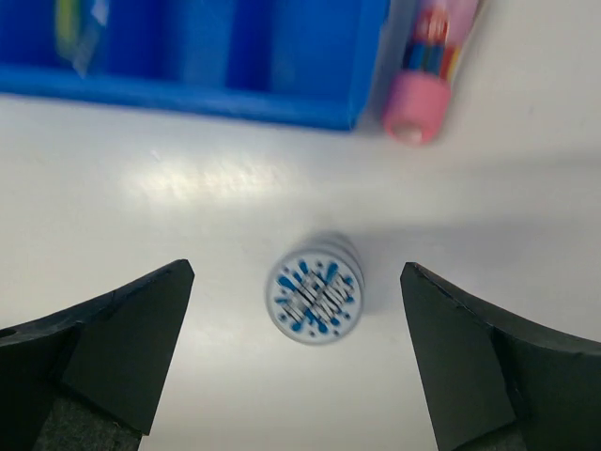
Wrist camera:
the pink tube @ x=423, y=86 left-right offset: 7.8 cm to the right
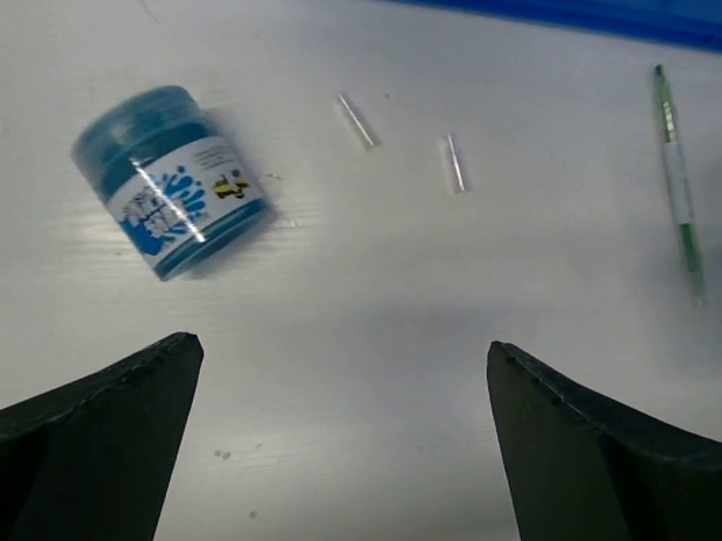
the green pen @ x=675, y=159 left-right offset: 18.8 cm to the right
